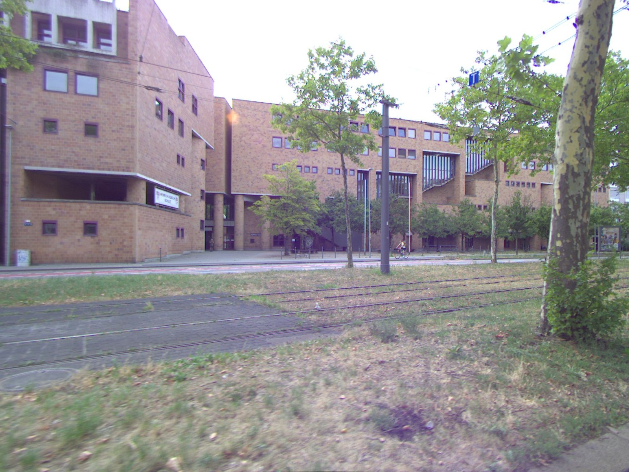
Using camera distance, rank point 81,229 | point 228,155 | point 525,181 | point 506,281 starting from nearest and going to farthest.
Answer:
point 506,281 < point 81,229 < point 228,155 < point 525,181

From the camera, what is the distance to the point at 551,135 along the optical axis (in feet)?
16.1

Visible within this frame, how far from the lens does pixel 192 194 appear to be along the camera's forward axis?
4314 cm

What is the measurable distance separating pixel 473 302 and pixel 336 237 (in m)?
48.4

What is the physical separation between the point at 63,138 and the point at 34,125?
1862 millimetres

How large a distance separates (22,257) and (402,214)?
37181 millimetres

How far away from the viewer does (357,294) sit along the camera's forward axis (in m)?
10.5

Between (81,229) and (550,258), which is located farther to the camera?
(81,229)

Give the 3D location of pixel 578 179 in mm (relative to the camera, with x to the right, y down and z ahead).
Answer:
(3307, -675, 4734)

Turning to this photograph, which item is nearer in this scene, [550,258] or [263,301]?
[550,258]

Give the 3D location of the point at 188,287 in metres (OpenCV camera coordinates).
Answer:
(-3.65, 1.44, 11.35)

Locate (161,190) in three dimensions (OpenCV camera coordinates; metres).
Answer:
(-13.04, -3.71, 33.68)

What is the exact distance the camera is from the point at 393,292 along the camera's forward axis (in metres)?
10.7

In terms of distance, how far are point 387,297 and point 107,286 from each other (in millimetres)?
7637

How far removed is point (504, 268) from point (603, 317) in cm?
1489

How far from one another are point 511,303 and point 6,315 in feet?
33.5

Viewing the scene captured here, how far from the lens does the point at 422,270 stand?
16932 millimetres

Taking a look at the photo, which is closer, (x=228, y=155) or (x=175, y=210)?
(x=175, y=210)

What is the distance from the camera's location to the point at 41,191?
28425mm

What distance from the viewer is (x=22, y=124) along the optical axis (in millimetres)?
26425

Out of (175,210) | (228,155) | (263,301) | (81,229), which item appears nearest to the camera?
(263,301)

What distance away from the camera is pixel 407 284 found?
12252 millimetres

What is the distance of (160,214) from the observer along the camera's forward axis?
33.0m
